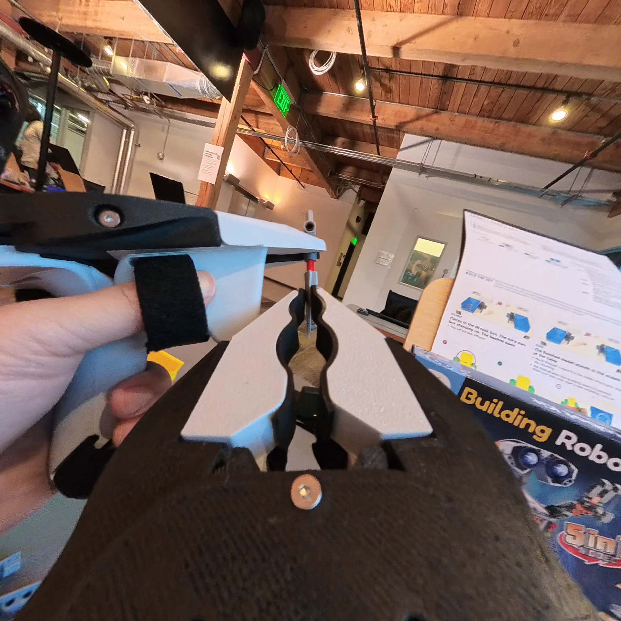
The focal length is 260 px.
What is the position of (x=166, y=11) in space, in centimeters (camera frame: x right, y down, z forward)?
(-116.9, -242.0, 210.9)

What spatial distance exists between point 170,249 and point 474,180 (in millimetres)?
4783

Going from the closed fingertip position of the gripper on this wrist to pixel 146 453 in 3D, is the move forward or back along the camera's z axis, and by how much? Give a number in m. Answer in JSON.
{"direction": "back", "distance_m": 0.093}

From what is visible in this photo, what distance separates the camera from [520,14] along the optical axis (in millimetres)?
2157

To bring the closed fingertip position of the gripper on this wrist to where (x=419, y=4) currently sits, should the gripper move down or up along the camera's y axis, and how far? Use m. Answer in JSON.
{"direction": "up", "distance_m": 2.743}

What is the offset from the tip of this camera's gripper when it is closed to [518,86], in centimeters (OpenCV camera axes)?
(220.2, -235.5, 260.6)

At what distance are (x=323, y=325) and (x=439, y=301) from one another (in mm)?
399

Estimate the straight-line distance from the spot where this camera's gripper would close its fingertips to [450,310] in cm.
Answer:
36.4

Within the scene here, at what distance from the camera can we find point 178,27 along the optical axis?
222.7 centimetres

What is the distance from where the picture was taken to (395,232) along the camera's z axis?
14.481 feet

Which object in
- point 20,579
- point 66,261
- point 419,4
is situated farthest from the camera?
point 419,4

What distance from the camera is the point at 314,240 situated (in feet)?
0.476

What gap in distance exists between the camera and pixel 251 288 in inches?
4.90

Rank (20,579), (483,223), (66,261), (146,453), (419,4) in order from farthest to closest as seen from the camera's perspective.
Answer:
1. (419,4)
2. (483,223)
3. (20,579)
4. (66,261)
5. (146,453)

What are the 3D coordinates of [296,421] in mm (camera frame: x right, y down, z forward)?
(-27, 208, 489)

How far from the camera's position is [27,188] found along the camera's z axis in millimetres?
2759

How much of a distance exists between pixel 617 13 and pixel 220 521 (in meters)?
3.741

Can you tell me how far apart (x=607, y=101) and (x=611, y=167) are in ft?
2.748

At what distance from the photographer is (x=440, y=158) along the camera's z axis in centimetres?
412.5

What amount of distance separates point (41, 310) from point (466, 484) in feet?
0.403

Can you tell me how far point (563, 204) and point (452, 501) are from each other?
17.106 feet

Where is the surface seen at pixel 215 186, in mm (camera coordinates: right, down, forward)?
(-1187, -1546, 3248)

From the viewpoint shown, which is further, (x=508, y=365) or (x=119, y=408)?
(x=508, y=365)

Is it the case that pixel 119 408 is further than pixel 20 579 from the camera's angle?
No

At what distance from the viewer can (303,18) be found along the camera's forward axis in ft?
9.079

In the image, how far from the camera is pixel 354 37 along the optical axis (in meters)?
2.621

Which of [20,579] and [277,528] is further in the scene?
[20,579]
